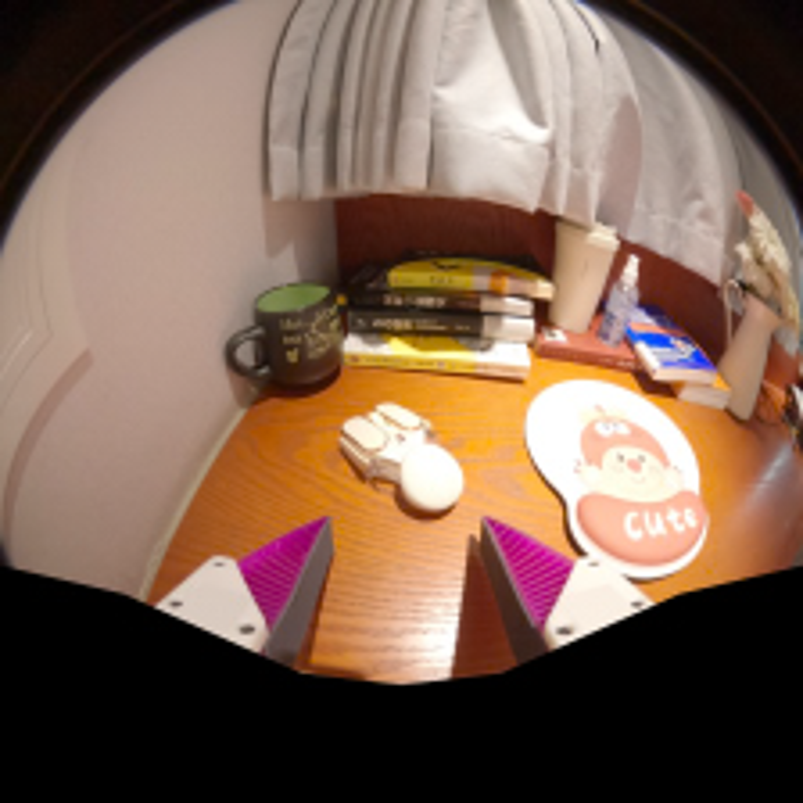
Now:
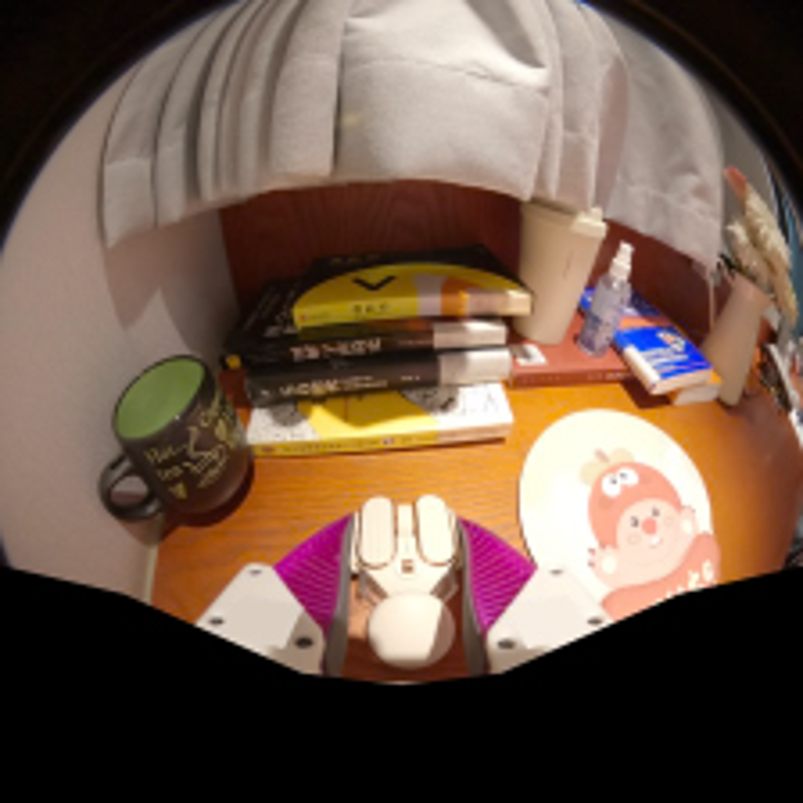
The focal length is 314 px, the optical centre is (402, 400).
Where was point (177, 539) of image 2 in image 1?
[266, 406]
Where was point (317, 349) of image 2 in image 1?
[401, 299]
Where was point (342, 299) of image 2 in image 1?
[423, 271]
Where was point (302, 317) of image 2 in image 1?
[395, 278]
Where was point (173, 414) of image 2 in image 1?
[308, 302]
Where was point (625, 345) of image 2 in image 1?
[636, 341]
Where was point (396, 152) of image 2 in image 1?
[459, 182]
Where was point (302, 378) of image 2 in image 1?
[389, 315]
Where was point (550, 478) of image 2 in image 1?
[553, 410]
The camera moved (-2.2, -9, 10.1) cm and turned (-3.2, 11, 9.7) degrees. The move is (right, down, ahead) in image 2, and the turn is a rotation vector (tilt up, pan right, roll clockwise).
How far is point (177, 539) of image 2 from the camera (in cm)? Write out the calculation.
Same point in image 1: (266, 406)
Lens distortion: too large to triangulate
Depth ≈ 17.6 cm
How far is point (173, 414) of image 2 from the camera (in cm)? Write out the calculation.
Same point in image 1: (308, 302)
Lens distortion: too large to triangulate
Depth ≈ 14.2 cm
